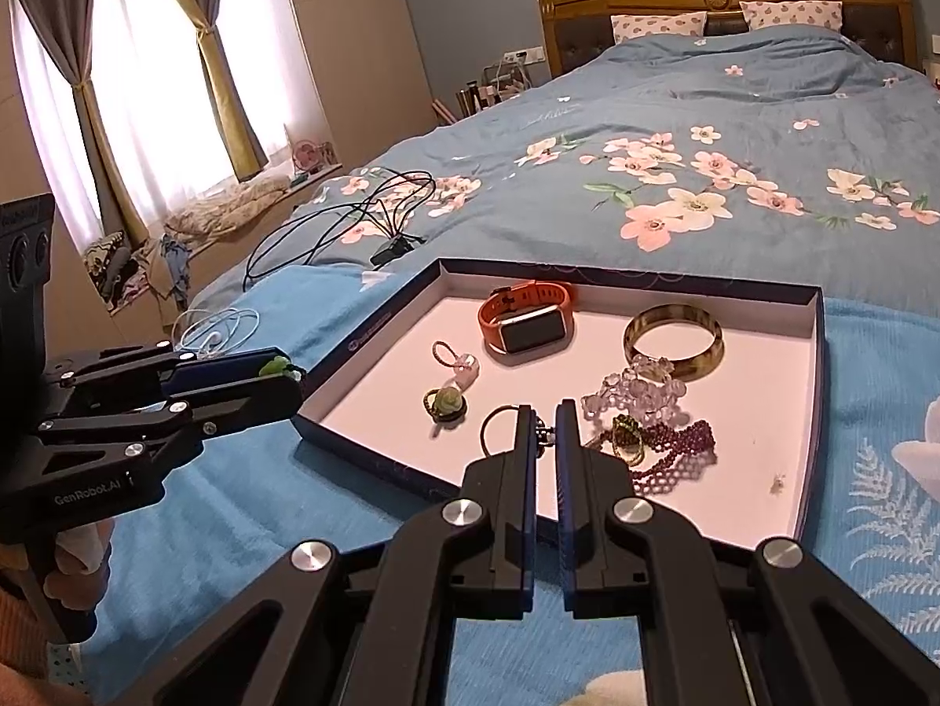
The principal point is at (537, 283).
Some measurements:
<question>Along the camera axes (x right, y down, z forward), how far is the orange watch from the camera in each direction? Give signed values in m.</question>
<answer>(-0.006, 0.009, 0.311)</answer>
